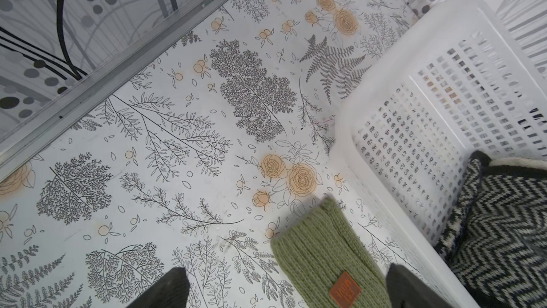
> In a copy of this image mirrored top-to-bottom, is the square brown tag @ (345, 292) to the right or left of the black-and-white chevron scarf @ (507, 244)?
left
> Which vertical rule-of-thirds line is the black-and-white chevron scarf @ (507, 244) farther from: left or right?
left
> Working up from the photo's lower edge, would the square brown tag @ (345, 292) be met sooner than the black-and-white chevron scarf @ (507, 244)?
yes
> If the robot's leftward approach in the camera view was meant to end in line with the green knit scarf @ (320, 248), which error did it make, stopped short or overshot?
overshot
